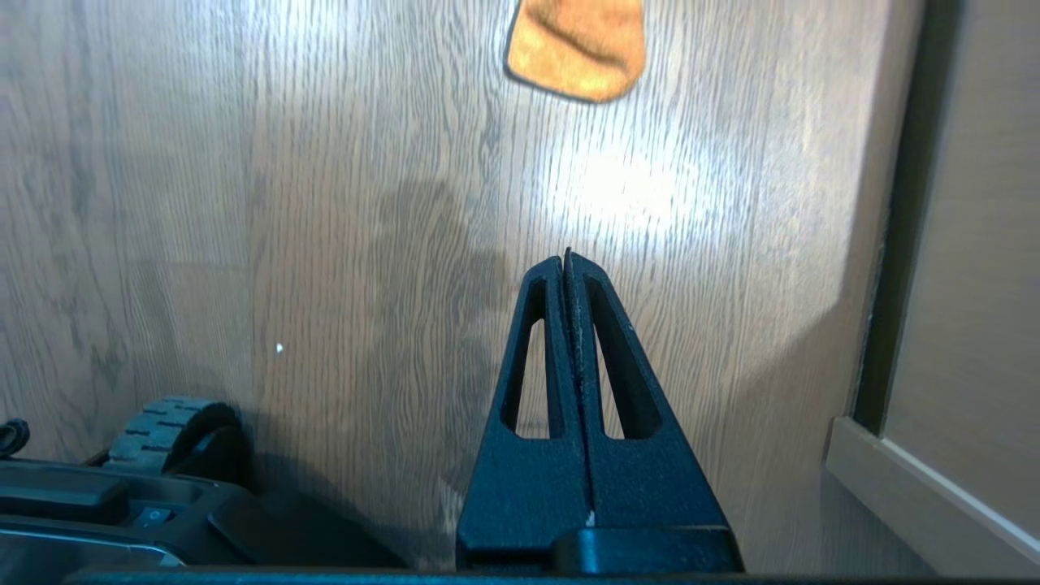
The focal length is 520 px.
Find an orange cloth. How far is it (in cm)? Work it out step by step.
Location: (575, 43)
Edge pixels: (509, 51), (644, 51)
Size in the image = 644 - 509 = 135 px
Real size ≈ 12.5 cm
Depth = focal length × real size / size in the image = 520 × 12.5 / 135 = 48.1 cm
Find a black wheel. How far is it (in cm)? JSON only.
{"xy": [160, 437], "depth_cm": 44.9}
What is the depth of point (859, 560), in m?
0.58
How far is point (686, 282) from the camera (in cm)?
52.6
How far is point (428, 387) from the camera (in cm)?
55.0
